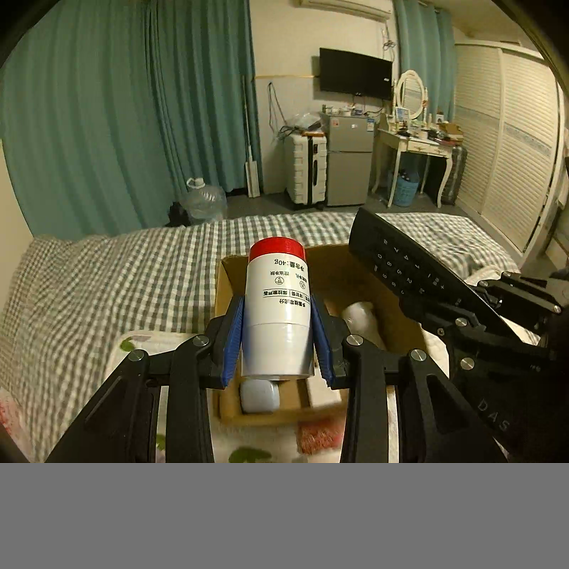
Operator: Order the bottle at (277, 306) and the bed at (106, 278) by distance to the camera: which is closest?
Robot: The bottle.
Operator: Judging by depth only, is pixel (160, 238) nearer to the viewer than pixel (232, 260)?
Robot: No.
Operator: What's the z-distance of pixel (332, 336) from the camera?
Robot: Approximately 8.4 centimetres.
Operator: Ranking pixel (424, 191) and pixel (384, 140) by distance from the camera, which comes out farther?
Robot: Pixel (424, 191).
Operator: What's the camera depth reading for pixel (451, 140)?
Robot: Approximately 142.9 centimetres.
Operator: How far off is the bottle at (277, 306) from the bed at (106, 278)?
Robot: Approximately 44.0 centimetres.
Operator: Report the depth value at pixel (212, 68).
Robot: Approximately 141.1 centimetres.
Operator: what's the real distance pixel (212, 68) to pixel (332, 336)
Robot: Approximately 214.5 centimetres.
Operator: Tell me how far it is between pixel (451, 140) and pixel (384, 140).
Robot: Approximately 74.4 centimetres.
